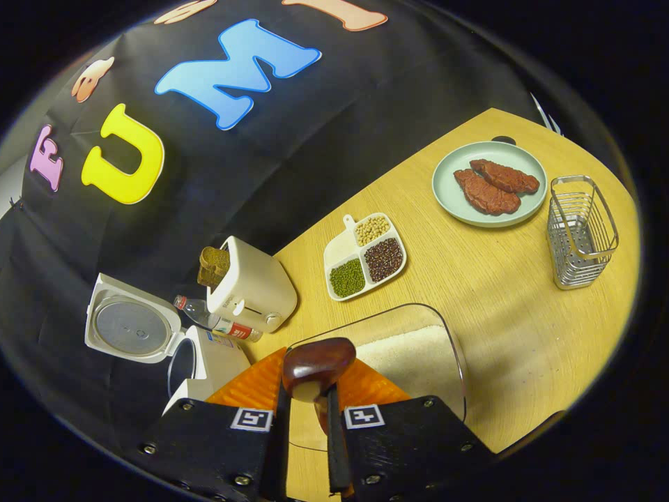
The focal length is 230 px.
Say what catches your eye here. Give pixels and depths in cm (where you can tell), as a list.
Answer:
- clear rice container (415, 348)
- wooden spoon (318, 365): 8.2 cm
- rice cooker (192, 363)

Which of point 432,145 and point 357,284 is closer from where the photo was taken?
point 357,284

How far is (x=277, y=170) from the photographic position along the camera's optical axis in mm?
528

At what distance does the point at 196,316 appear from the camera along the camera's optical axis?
372 mm

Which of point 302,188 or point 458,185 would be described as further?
point 302,188

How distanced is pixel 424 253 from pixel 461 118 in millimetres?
517

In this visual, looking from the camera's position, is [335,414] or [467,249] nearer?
[335,414]

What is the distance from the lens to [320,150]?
1.677 ft

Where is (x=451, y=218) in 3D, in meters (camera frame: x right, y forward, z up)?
(0.200, 0.338, 0.062)

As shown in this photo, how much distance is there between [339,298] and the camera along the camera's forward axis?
0.39 m

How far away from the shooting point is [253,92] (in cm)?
37.6

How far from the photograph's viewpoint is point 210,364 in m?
0.29

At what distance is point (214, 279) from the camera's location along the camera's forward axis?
0.39 meters

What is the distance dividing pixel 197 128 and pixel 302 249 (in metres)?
0.46

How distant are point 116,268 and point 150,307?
17.57 inches

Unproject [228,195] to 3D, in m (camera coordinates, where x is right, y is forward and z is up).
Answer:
(-0.281, 0.540, 0.173)

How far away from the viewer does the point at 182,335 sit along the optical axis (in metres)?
0.40

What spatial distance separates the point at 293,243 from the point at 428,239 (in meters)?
0.40
